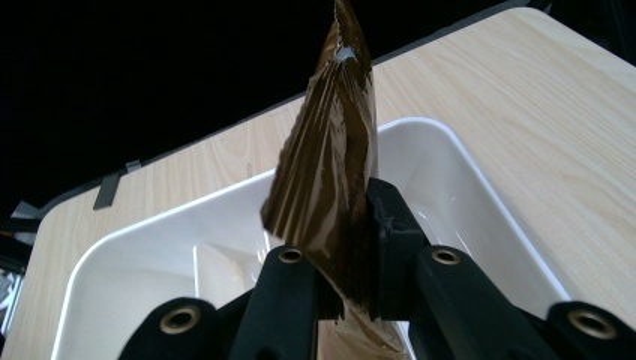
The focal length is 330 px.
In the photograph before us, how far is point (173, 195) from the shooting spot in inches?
13.45

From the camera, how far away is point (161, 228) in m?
0.205

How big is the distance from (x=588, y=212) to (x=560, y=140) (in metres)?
0.065

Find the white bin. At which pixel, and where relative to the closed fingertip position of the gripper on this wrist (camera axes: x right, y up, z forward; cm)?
(465, 173), offset (7.0, 1.0, 6.0)

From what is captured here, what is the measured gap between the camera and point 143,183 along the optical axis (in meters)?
0.365

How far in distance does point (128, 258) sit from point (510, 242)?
0.742 ft

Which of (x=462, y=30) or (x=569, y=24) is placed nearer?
(x=462, y=30)

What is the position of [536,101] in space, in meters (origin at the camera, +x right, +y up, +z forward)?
(0.193, 0.069, 0.285)

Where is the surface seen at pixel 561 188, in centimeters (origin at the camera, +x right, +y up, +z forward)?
(17.9, -0.6, 23.8)

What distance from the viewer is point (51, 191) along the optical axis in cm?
116.3

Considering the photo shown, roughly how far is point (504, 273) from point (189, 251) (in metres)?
0.198

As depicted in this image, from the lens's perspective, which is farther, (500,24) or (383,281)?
(500,24)

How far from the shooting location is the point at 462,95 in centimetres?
31.1

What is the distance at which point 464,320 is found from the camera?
0.051m

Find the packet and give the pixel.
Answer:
(330,173)

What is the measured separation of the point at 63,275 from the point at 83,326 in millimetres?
183

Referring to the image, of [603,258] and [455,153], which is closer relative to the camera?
[455,153]

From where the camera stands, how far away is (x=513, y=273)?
16.2cm

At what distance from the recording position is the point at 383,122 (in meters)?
0.319
